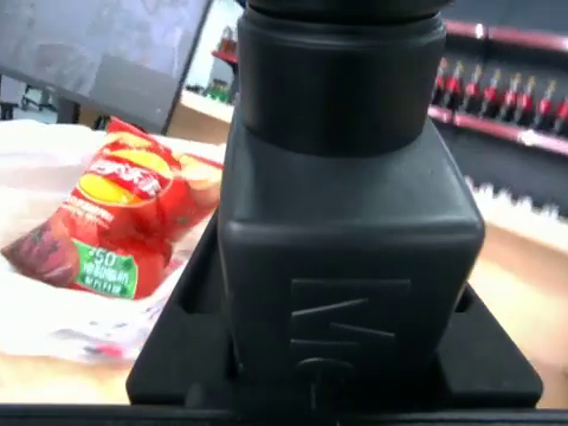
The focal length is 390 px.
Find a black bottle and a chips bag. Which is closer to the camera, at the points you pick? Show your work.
Black bottle: at (352, 232), depth ≈ 5.4 cm
Chips bag: at (97, 250), depth ≈ 28.7 cm
Comparison: 5.4 < 28.7
Closer to the camera: black bottle
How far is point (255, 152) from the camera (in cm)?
6.4
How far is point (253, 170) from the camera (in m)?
0.06
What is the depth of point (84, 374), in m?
0.27
